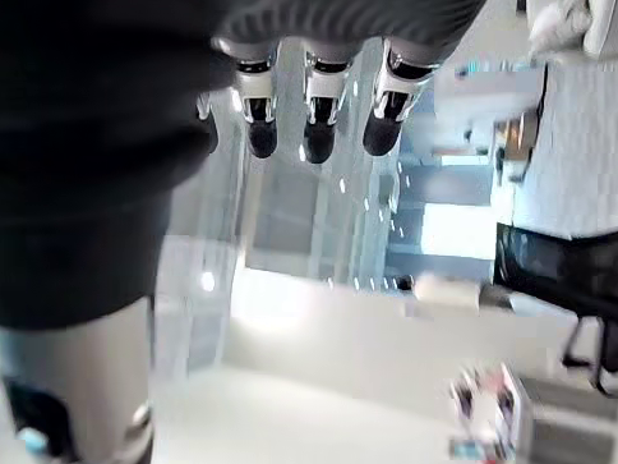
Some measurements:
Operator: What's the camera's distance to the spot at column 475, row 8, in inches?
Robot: I'd estimate 3.4 in.
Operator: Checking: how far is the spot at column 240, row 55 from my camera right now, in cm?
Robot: The spot at column 240, row 55 sits about 11.2 cm away.
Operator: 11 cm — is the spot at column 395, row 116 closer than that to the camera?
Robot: No
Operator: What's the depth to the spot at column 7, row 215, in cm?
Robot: Close to 4.5 cm.
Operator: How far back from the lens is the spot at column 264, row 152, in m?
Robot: About 0.191 m.
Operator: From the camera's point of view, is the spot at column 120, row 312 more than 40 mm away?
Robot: Yes
